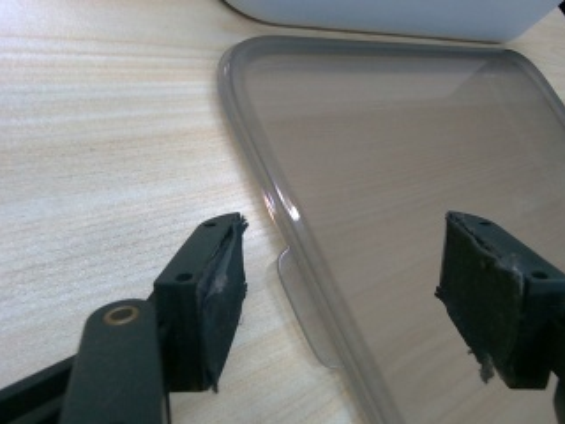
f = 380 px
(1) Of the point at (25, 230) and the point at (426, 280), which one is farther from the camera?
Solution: The point at (426, 280).
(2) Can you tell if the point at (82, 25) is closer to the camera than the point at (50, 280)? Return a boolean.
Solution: False
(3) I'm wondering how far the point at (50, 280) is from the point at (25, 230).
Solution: 16 mm.
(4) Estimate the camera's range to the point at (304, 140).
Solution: 172 mm.
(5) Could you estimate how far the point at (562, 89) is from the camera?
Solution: 360 mm.
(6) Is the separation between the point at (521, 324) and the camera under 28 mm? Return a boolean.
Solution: False
